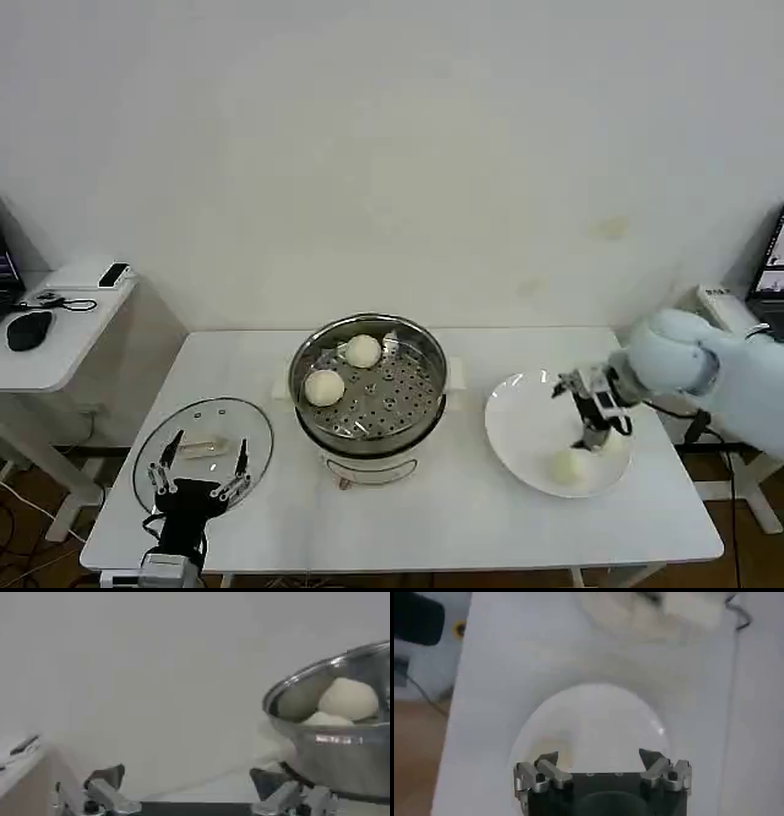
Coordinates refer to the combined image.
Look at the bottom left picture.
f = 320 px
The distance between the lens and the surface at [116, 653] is 0.69 metres.
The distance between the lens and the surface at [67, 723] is 0.73 metres.
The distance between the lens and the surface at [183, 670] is 0.70 metres.
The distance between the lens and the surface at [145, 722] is 0.73 metres.
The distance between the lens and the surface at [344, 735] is 0.28 metres.
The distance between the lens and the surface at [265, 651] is 0.68 metres.
